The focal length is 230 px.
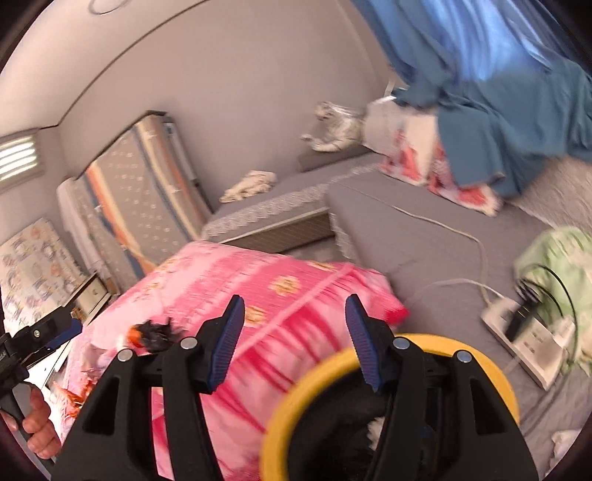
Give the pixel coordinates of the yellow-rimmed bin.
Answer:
[492, 374]

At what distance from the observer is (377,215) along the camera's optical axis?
78.8cm

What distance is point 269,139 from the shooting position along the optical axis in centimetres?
217.9

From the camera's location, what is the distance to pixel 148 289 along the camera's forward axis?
592 mm

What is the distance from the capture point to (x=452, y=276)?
40.6 centimetres

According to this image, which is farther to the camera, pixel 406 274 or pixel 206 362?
pixel 406 274

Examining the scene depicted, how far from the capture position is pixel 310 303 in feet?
1.086

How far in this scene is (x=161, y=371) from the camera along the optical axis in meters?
0.064

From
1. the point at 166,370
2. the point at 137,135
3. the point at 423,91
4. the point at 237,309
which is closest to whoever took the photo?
the point at 166,370

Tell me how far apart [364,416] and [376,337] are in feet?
0.749

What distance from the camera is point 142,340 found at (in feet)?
1.001

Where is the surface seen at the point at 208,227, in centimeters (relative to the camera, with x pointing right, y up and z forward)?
(-63.6, 9.4, 155.8)

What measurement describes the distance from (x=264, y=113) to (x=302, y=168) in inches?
29.15

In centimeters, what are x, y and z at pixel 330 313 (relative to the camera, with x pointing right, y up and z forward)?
(4.9, -10.7, 31.9)

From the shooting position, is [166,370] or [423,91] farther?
[423,91]

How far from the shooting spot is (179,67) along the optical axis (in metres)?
1.741

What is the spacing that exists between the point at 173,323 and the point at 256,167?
2.136 meters

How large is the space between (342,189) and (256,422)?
1.150 meters
